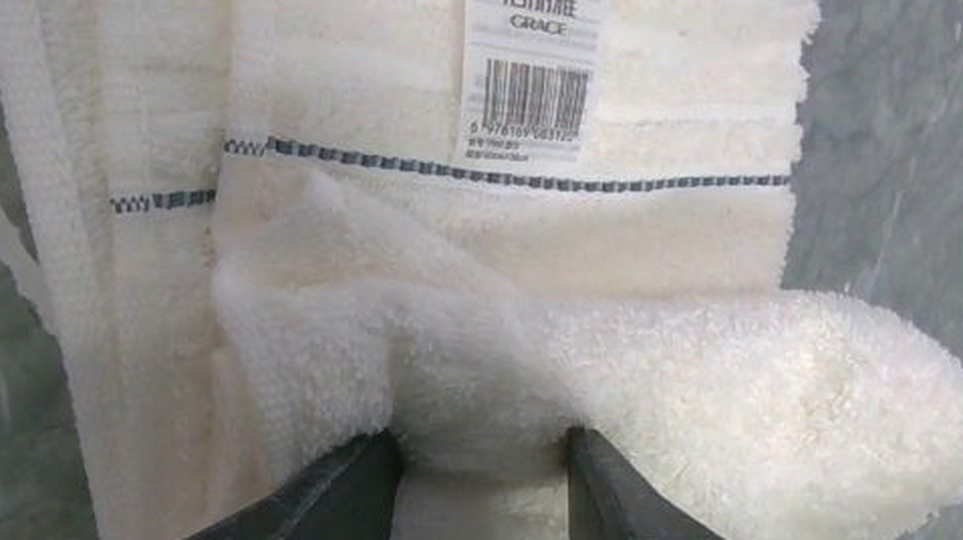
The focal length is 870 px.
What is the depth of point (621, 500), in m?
0.10
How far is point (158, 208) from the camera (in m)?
0.14
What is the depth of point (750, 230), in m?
0.21
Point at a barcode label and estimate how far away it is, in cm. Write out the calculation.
Location: (536, 93)
Endpoints: (529, 137), (538, 67)
Apparent size = sqrt((538 - 529)^2 + (137 - 67)^2) = 71 px
Physical size ≈ 1.4 cm
Depth = focal length * physical size / apparent size = 870 * 1.4 / 71 = 17.2 cm
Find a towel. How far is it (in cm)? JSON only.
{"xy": [470, 299], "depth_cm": 14.5}
